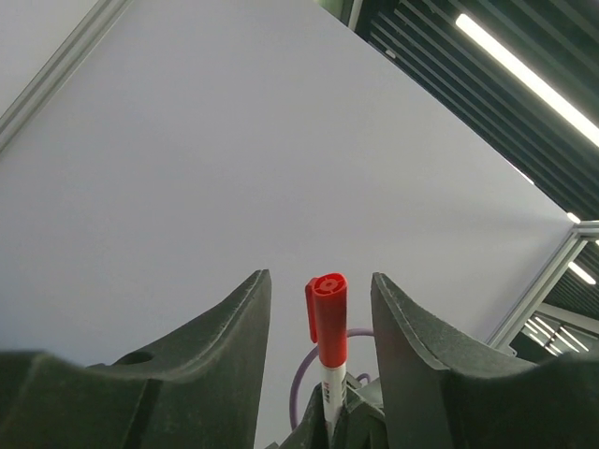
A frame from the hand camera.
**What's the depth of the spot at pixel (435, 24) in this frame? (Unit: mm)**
Roughly 2492 millimetres.

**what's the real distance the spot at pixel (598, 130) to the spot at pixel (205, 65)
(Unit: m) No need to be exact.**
Roughly 2.40 metres.

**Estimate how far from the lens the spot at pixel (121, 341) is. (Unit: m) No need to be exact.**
Roughly 0.83 metres.

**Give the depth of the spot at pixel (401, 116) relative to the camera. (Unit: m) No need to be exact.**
Roughly 0.83 metres.

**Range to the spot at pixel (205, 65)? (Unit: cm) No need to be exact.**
Roughly 83 centimetres.

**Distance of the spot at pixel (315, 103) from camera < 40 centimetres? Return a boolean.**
False

